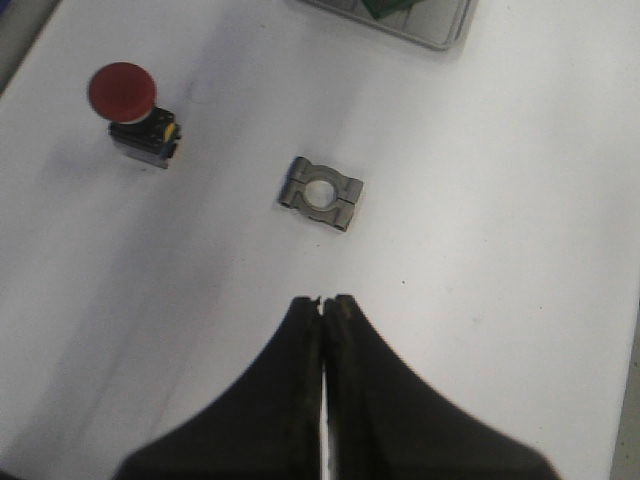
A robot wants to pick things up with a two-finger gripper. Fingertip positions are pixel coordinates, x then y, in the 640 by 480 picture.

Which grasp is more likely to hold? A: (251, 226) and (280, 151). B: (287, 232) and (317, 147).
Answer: B

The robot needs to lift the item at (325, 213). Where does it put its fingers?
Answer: [[305, 234], [334, 158]]

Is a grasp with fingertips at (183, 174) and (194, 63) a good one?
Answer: No

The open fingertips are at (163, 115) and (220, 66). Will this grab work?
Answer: No

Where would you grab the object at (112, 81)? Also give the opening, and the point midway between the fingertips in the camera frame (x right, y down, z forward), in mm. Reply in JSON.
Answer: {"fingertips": [[89, 135], [178, 94]], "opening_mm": 60, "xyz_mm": [-118, -66, 313]}

